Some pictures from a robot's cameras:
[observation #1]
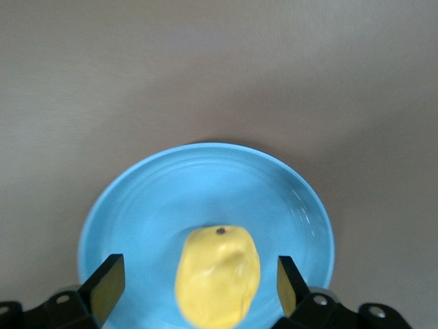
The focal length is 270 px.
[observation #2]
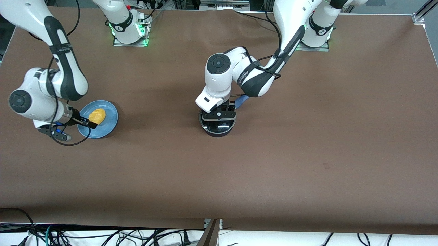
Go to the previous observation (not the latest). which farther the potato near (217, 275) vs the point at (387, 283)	point at (387, 283)
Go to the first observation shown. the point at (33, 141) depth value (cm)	20
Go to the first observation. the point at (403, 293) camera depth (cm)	26
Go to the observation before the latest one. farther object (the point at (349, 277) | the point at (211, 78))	point at (349, 277)
